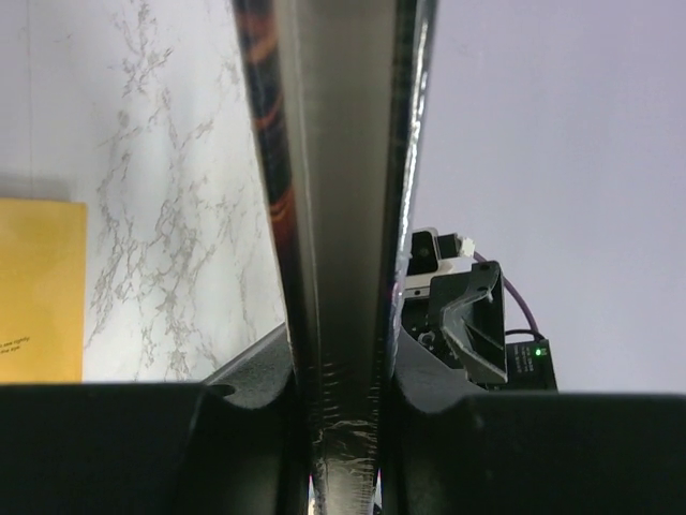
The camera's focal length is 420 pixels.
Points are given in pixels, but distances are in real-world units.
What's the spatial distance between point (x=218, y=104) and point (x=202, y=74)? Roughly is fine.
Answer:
42 millimetres
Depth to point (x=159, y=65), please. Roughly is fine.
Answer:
370 millimetres
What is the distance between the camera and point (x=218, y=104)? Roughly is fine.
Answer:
474 millimetres
